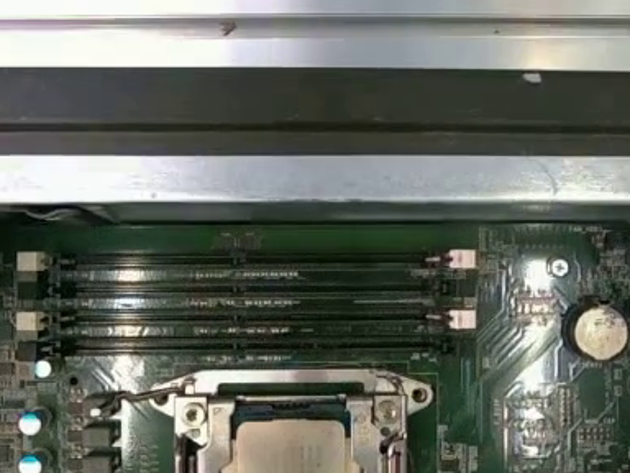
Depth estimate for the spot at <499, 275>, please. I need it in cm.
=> 24 cm
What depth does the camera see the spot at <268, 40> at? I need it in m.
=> 0.28 m
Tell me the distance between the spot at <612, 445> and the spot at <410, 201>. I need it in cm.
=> 20 cm
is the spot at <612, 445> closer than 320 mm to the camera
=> yes
